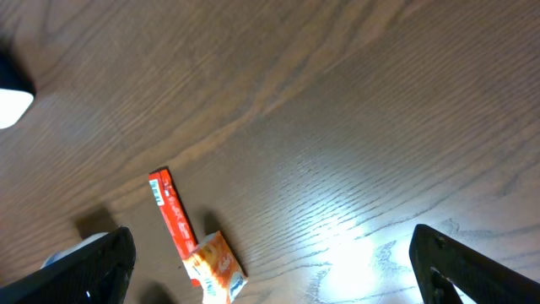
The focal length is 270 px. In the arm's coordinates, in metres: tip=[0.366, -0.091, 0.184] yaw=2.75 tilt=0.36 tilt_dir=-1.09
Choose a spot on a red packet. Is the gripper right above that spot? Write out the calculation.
Red packet: at (167, 198)
Spot straight below the gripper: (321, 149)
Gap right in the picture ≈ -0.184 m
Gap up in the picture ≈ -0.074 m
Picture right, in the arm's axes = (cos(yaw), sin(yaw)) = (cos(2.75), sin(2.75)) = (-0.924, 0.382)
Picture up, in the arm's axes = (-sin(yaw), cos(yaw)) = (-0.382, -0.924)
Move = gap right · picture right + gap up · picture up = -0.184 · (-0.924, 0.382) + (-0.074) · (-0.382, -0.924) = (0.198, -0.002) m
New position = tip + move = (0.366, -0.091) + (0.198, -0.002) = (0.564, -0.093) m
Distance to move = √(0.198² + (-0.002)²) = 0.198 m
Lined up (within 0.02 m)? 0.198 ≥ 0.02, so no
